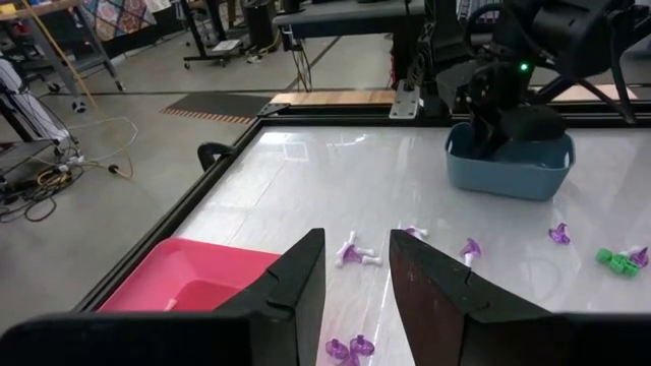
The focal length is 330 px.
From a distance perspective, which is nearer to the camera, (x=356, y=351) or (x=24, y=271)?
(x=356, y=351)

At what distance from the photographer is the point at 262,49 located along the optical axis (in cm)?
423.8

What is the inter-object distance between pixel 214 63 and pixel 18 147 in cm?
232.4

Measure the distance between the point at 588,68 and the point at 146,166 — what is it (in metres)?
2.687

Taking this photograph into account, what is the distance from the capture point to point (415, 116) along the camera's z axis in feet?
2.053

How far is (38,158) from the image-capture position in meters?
2.693

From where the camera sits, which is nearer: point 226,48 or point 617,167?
point 617,167

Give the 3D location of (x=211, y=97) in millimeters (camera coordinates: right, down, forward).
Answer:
(-1205, -914, 3372)

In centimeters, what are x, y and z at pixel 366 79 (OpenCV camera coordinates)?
(34.8, -96.9, 299.8)

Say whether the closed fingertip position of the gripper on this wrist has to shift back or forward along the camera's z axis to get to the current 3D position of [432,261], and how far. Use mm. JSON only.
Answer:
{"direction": "back", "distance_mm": 30}

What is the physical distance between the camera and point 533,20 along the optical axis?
0.336 meters

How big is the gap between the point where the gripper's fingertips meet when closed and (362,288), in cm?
28.0

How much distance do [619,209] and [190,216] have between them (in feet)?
1.935

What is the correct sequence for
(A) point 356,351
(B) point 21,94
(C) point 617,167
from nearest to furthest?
(A) point 356,351 < (C) point 617,167 < (B) point 21,94

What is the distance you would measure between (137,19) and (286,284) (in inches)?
255.85

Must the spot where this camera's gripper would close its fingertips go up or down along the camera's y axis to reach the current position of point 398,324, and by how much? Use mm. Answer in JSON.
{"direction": "down", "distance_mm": 121}

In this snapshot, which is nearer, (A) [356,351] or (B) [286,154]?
(A) [356,351]

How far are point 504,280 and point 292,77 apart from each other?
3.377 metres

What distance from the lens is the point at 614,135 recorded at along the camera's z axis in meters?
0.520

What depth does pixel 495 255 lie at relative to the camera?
377 mm

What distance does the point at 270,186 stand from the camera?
0.550 meters

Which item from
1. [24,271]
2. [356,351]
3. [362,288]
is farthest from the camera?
[24,271]

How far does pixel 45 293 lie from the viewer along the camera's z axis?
163.9 cm

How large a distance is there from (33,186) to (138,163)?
79.6cm

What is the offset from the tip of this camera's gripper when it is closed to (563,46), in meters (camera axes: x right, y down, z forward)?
(0.212, -0.152, 0.199)

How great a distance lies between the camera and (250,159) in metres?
0.627

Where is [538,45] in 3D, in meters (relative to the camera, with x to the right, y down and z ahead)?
(0.218, -0.146, 0.338)
